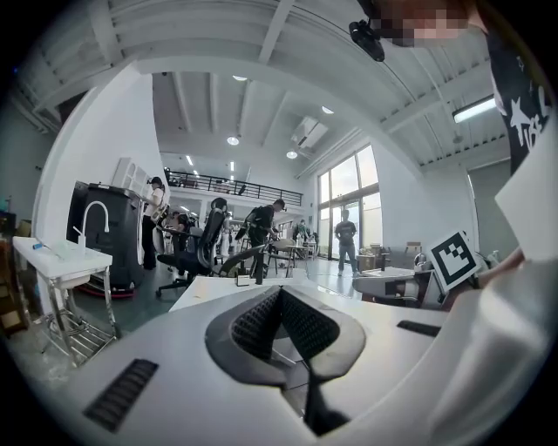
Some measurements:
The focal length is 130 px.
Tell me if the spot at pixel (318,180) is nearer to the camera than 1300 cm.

Yes.

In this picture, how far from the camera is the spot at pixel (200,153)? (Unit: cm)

552.5 cm.

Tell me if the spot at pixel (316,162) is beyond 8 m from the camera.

No.

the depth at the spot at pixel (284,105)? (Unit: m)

4.116 m.

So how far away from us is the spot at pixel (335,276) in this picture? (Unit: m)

2.771 m.

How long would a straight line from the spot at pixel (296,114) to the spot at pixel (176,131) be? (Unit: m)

5.848 m.

